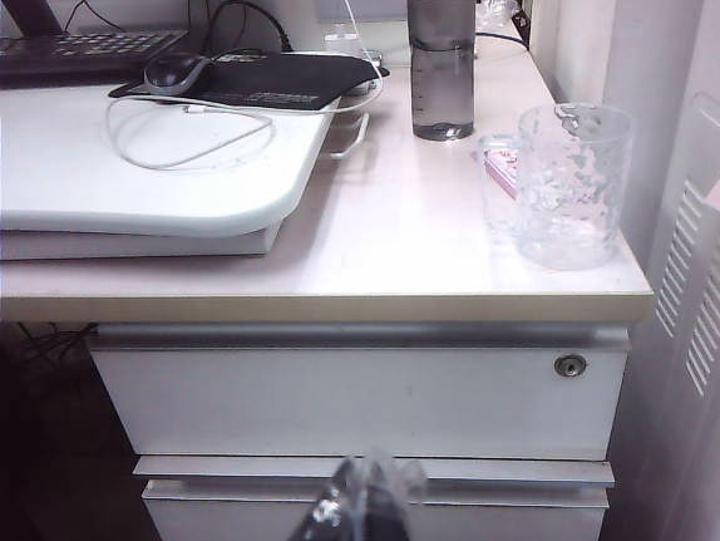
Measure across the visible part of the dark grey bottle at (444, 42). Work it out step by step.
Physical size ≈ 6.7 cm
Edges: (411, 45), (474, 40)
Size in pixels = sqrt((474 - 411)^2 + (45 - 40)^2) = 63 px
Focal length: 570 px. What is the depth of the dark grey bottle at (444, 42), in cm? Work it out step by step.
Distance from the camera = focal length * physical size / size in pixels = 570 * 6.7 / 63 = 60.6 cm
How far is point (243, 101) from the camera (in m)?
0.585
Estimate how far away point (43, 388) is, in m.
1.360
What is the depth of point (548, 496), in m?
0.517
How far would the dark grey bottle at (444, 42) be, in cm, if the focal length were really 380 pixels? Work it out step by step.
Distance from the camera = focal length * physical size / size in pixels = 380 * 6.7 / 63 = 40.4 cm
